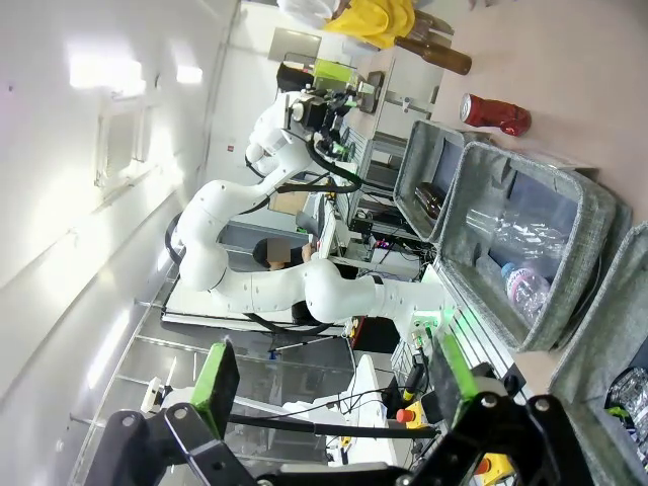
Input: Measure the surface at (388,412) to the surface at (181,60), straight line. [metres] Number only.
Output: 4.01
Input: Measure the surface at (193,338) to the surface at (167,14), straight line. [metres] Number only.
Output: 3.39
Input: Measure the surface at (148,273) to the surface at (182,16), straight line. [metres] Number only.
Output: 2.96
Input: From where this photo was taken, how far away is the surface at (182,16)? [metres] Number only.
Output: 3.12
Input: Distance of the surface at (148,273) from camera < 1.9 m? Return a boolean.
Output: False
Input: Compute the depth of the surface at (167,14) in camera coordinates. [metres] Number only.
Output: 2.81
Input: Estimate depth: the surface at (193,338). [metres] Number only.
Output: 3.73
